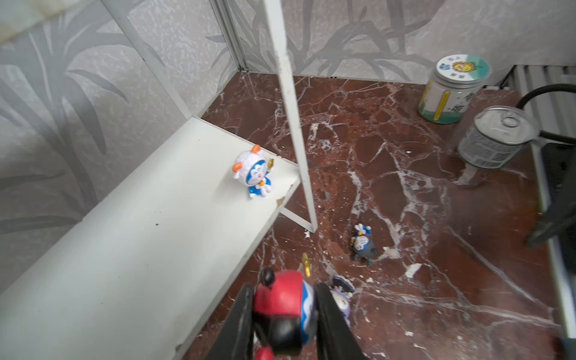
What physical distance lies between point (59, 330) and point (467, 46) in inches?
30.25

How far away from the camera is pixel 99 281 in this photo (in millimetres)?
192

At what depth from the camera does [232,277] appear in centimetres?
17.6

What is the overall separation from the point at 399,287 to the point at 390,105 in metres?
0.353

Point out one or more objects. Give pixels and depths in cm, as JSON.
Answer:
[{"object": "red-black-headed figurine", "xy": [280, 307], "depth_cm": 7.7}, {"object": "white-headed figurine", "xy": [253, 174], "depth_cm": 17.6}]

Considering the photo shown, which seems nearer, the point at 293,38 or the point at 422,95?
the point at 422,95

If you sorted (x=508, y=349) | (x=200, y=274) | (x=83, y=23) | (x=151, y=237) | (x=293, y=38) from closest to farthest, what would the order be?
(x=200, y=274)
(x=151, y=237)
(x=508, y=349)
(x=83, y=23)
(x=293, y=38)

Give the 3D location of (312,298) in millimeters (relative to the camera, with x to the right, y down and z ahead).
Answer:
(11, 46, 84)

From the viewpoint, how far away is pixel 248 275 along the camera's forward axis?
1.077 ft

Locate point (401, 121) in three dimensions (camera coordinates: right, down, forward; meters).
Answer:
(0.242, -0.113, 0.427)

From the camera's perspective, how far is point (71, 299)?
0.617 ft

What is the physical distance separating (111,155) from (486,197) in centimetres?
70.8

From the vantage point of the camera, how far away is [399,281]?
0.283 metres

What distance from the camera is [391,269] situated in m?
0.293

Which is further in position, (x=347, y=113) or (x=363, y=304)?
(x=347, y=113)

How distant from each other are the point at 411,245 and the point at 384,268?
0.053 meters

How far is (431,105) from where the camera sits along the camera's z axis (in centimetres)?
39.3

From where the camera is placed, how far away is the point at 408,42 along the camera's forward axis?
0.485m
